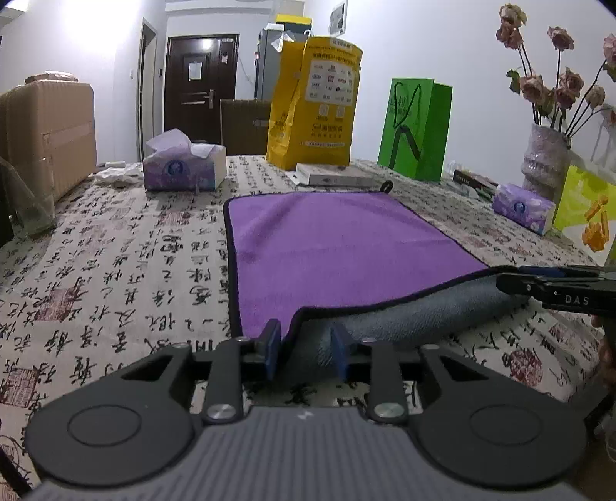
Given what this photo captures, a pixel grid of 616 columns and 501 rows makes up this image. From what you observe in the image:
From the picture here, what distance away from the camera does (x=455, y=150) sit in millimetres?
1001

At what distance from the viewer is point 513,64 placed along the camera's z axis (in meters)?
0.608

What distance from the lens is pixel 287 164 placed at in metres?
0.597

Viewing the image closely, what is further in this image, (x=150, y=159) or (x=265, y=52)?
(x=265, y=52)

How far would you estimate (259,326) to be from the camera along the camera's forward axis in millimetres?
189

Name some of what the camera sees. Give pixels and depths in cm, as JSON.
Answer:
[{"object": "table", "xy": [116, 262], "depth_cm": 24.1}]

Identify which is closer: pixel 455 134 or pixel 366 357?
pixel 366 357

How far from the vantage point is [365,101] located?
5.458 feet

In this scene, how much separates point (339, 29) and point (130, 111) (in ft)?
7.587

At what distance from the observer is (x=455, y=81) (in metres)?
0.903

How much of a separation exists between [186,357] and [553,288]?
9.11 inches

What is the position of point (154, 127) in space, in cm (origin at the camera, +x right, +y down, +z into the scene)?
(-224.4, -191.6, 349.5)

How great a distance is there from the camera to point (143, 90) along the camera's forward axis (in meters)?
2.833

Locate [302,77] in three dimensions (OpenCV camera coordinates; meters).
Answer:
(-0.010, -0.369, 0.507)

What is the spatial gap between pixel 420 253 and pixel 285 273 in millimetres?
159

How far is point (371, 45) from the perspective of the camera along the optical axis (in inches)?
56.66

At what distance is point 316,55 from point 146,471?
63.2 centimetres

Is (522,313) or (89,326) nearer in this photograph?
(89,326)
